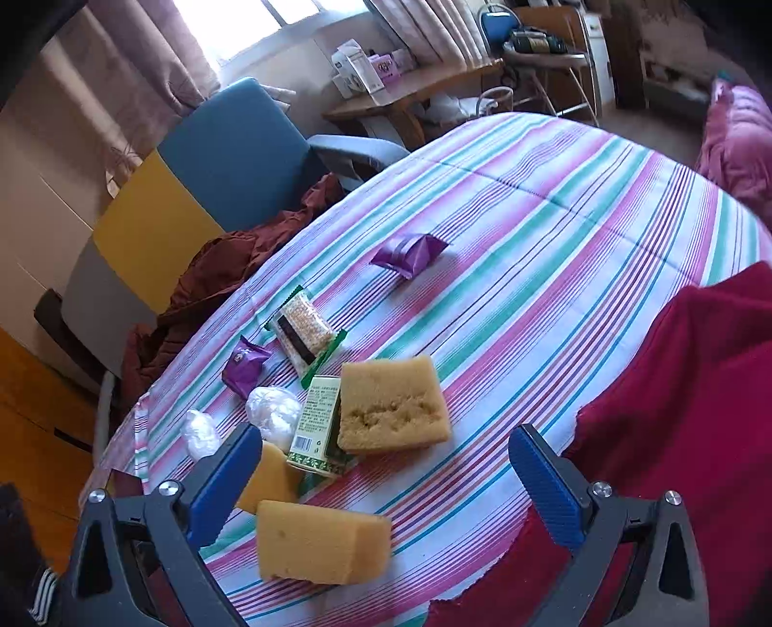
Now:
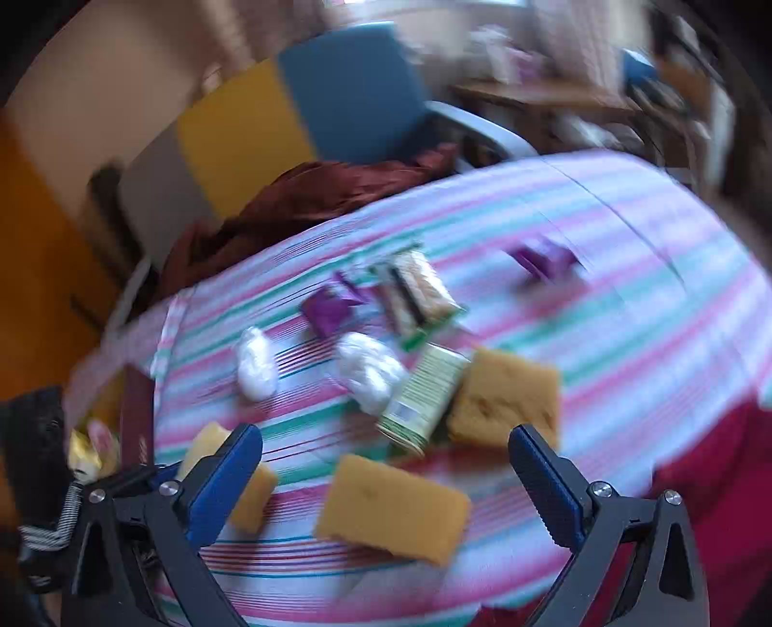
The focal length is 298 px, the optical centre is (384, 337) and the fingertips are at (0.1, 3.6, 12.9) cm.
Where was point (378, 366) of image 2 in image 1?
[278, 410]
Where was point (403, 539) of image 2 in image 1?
[319, 569]
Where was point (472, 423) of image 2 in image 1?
[356, 436]
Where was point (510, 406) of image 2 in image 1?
[385, 409]
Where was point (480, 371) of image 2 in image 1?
[350, 386]
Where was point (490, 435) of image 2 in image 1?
[375, 441]
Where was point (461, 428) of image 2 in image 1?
[349, 443]
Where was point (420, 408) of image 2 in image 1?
[314, 436]
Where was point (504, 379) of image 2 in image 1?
[374, 386]
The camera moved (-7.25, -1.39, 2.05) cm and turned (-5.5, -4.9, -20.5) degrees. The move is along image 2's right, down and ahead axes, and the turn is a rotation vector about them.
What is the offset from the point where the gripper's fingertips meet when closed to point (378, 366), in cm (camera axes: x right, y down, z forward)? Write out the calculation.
Match in image 1: (278, 410)
Lens distortion: too large to triangulate
Depth by eye ≈ 21.3 cm
Right of the camera = (x − centre x) × depth / focal length = (378 − 384) × 21.3 / 298 = -0.4 cm
Down from the camera = (y − centre y) × depth / focal length = (366 − 337) × 21.3 / 298 = 2.1 cm
From the fingertips = (right, down, depth) − fingertips = (-0.4, 2.1, 21.3) − (0.1, 3.6, 12.9) = (-0.5, -1.5, 8.4) cm
Between the fingers? no
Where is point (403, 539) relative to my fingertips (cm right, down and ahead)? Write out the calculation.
Match in image 1: (319, 569)
Lens distortion: too large to triangulate
Depth by eye ≈ 11.9 cm
Right of the camera ≈ 0.9 cm
Down from the camera ≈ 9.8 cm
From the fingertips = (right, down, depth) − fingertips = (0.9, 9.8, 11.9) − (0.1, 3.6, 12.9) = (0.8, 6.2, -1.0) cm
Between the fingers? no
